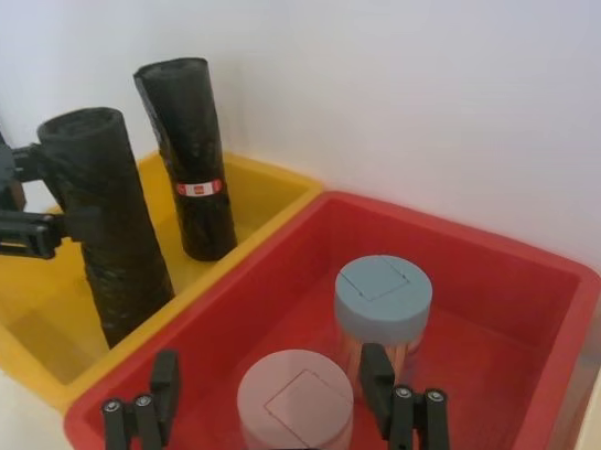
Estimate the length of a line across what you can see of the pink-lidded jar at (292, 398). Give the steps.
Physical size ≈ 4.8 cm
Edge pixels: (237, 396), (353, 402)
Size in the image = √((353 - 237)² + (402 - 396)²) = 116 px
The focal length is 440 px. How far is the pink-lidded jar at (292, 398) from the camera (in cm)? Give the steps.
Depth = focal length · physical size / size in the image = 440 · 4.8 / 116 = 18.2 cm
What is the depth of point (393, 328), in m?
0.210
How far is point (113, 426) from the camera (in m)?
0.140
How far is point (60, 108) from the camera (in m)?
0.545
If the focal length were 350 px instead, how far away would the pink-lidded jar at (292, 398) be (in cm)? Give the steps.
Depth = focal length · physical size / size in the image = 350 · 4.8 / 116 = 14.5 cm
